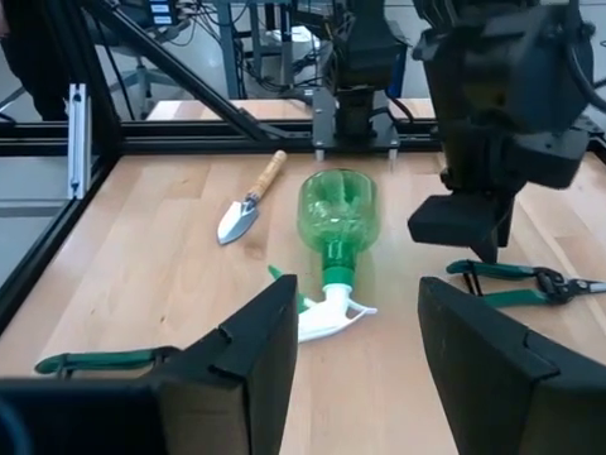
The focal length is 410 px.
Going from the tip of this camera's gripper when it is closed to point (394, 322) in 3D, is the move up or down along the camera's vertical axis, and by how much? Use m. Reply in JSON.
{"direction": "down", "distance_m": 0.071}

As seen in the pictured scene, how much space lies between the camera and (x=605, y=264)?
423 millimetres

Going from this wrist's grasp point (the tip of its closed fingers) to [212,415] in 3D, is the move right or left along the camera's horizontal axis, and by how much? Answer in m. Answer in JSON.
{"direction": "left", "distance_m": 0.027}

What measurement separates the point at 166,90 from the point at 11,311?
259.1 centimetres

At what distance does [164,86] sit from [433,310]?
9.754 feet

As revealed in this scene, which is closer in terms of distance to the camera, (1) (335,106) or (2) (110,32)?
(2) (110,32)

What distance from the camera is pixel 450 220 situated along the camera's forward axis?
316mm

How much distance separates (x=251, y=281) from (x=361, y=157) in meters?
0.271

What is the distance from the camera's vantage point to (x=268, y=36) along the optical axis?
3154mm

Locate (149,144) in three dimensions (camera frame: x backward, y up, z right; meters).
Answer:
(-0.614, 0.122, -0.224)

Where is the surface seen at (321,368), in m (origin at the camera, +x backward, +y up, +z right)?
(-0.347, -0.119, 0.016)

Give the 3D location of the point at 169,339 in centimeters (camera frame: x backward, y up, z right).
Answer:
(-37.6, -10.0, -11.9)

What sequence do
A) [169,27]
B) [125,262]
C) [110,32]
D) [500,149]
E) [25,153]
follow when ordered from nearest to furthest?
[500,149] < [125,262] < [110,32] < [25,153] < [169,27]

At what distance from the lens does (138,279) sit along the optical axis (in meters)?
0.432

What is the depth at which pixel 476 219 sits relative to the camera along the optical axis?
30.8 centimetres

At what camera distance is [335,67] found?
53.4cm

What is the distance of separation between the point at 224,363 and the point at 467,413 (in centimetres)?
4.9

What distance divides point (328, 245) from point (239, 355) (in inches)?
13.33

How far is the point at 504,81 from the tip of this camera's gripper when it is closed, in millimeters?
203

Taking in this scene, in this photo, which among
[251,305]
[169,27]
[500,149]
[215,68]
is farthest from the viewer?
[215,68]

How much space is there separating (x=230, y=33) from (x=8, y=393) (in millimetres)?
1891

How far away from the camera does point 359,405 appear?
0.322m

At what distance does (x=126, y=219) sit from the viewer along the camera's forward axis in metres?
0.507

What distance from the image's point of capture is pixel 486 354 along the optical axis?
7.0 centimetres

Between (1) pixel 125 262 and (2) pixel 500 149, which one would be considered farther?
(1) pixel 125 262

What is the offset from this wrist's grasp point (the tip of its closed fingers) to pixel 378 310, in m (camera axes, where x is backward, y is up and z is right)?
(-0.282, -0.061, 0.056)

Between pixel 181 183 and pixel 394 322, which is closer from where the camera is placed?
pixel 394 322
